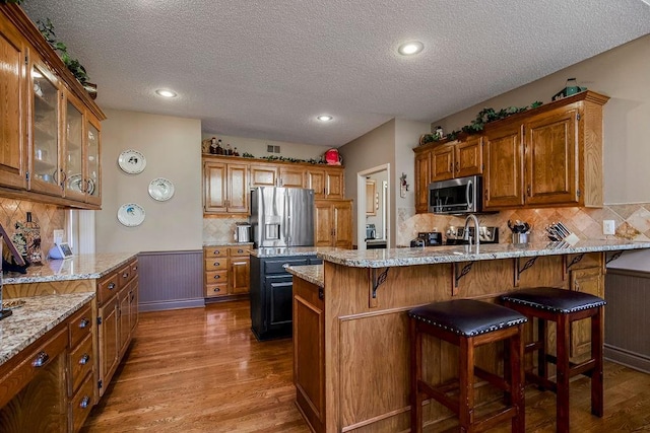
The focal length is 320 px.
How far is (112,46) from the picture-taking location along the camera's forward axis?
2.63m

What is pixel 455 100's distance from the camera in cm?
386

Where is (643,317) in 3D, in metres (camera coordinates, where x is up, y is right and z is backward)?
(-0.82, 2.58, -2.56)

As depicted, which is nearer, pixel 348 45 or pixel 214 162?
pixel 348 45

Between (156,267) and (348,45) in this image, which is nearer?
(348,45)

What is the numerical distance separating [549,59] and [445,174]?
159 centimetres

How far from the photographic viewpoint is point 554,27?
7.86 feet

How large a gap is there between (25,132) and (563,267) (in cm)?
360

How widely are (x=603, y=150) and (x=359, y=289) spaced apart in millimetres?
2667

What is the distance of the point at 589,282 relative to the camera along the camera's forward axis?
2.57 metres

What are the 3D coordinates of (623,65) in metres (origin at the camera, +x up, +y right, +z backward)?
(1.27, 2.51, -2.66)

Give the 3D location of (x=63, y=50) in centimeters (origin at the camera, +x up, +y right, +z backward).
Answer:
(112, -176, -212)

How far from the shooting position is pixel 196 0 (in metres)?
2.09

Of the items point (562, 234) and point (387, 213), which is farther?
point (387, 213)

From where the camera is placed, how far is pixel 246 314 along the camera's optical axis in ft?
13.8

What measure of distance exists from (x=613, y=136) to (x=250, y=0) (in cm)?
312

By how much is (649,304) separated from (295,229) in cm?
406

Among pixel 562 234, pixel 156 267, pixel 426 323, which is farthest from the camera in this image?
pixel 156 267

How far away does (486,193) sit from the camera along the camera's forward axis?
358 cm

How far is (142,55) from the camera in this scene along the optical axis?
2779mm

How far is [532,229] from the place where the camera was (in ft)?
11.1

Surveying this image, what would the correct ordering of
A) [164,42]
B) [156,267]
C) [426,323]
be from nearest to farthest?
1. [426,323]
2. [164,42]
3. [156,267]

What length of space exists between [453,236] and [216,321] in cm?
324
